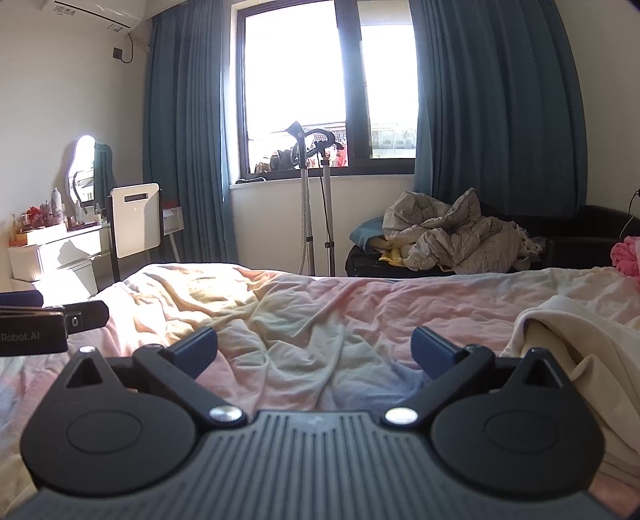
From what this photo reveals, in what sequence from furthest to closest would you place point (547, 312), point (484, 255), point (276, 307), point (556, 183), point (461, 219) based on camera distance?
point (556, 183), point (461, 219), point (484, 255), point (276, 307), point (547, 312)

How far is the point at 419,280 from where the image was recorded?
62.7 cm

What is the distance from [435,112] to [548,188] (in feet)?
2.858

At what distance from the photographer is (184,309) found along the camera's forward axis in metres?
0.536

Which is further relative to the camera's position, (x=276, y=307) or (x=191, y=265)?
(x=191, y=265)

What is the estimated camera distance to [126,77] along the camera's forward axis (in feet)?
5.060

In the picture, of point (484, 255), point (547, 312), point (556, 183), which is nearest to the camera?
point (547, 312)

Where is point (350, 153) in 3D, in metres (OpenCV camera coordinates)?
(0.238, -0.669, 1.821)

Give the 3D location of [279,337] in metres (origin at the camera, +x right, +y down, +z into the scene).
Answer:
(-0.052, 0.122, 0.447)

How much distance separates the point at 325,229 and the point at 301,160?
45.4 cm

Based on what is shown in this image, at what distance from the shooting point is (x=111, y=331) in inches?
15.91

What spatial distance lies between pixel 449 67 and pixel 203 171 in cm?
167.8

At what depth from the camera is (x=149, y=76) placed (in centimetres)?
172.8

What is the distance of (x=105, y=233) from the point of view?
4.021 ft

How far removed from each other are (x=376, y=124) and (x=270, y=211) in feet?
2.935

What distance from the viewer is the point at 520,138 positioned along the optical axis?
1.365 m

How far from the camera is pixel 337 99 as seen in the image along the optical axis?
1803 millimetres

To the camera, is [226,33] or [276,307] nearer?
[276,307]

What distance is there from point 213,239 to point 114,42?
1.690 m

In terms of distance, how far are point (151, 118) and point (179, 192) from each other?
647 millimetres

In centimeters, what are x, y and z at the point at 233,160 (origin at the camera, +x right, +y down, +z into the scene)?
(-54.8, -66.6, 191.7)

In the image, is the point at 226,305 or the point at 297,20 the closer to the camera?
the point at 226,305

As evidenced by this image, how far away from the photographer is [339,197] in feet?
5.864
